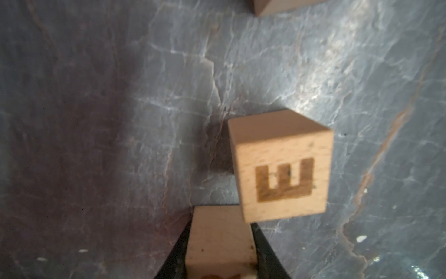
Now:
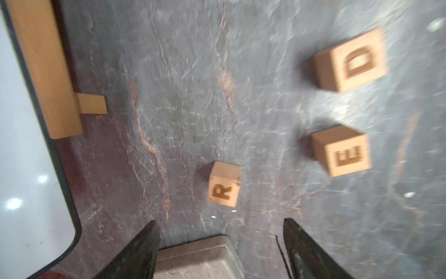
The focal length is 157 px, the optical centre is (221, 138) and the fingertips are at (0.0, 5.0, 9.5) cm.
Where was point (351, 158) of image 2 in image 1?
[290, 187]
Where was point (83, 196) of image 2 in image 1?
out of view
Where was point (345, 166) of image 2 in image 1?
[275, 203]
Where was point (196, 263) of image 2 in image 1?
out of view
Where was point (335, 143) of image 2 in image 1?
[261, 144]
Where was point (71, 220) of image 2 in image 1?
out of view
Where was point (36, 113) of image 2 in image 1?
out of view
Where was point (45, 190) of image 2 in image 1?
out of view
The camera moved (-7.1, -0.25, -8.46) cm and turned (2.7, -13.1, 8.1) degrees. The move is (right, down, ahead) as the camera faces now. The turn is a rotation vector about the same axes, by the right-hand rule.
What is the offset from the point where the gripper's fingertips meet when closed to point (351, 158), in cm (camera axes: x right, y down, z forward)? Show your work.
In image 1: (290, 187)
Lens distortion: small
With the camera's turn undone = (290, 187) rotated by (-2.7, 13.1, -8.1) degrees = (348, 189)
Shift in y = 189 - 158 = 31 px
Pixels from centre = 189 - 138 = 51 px
Depth = (focal length × move down - pixels from centre × move ahead) / shift = (157 × (-0.25) - 51 × (-8.46)) / 31 = (-39.25 - (-431.46)) / 31 = 392.21 / 31 = 12.7 cm
Right of the camera = (x - centre x) × depth / focal length = (351 - 221) × 12.7 / 157 = 10.5 cm
Down from the camera = (y - centre y) × depth / focal length = (158 - 138) × 12.7 / 157 = 1.6 cm
From the fingertips = (right, down, depth) - fingertips = (10.5, 1.6, 12.7) - (0.0, 5.0, 9.5) = (10.5, -3.4, 3.2) cm
Between the fingers? no
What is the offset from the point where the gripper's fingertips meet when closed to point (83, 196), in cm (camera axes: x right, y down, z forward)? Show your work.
In image 1: out of view, so can't triangulate
Depth by eye ≈ 22.8 cm
Right of the camera ≈ -20.0 cm
Down from the camera ≈ 7.9 cm
From the fingertips = (right, down, depth) - fingertips = (-20.0, 7.9, 22.8) - (0.0, 5.0, 9.5) = (-20.0, 2.9, 13.3) cm
Between the fingers? no
